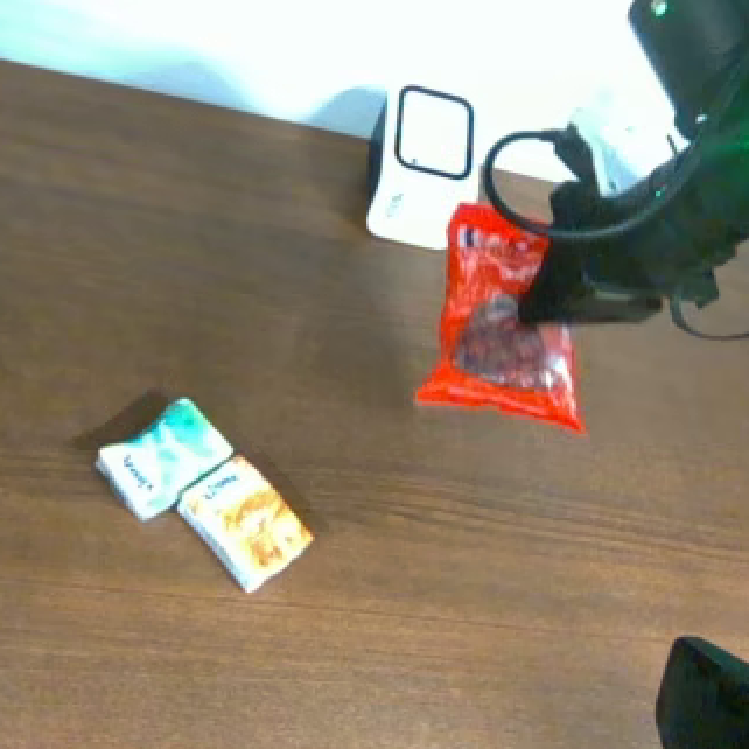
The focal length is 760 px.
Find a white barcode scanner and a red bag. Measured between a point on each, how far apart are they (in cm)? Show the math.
White barcode scanner: at (423, 162), depth ≈ 65.4 cm
Red bag: at (507, 367), depth ≈ 45.9 cm
Offset in the image plane ≈ 19.1 cm
Depth offset = 65.4 - 45.9 = 19.5 cm
Straight-line distance = sqrt(offset in the image plane^2 + depth offset^2) = sqrt(19.1^2 + 19.5^2) = 27.3 cm
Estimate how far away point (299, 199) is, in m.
0.688
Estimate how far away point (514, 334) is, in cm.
46.3
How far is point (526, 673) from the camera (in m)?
0.511
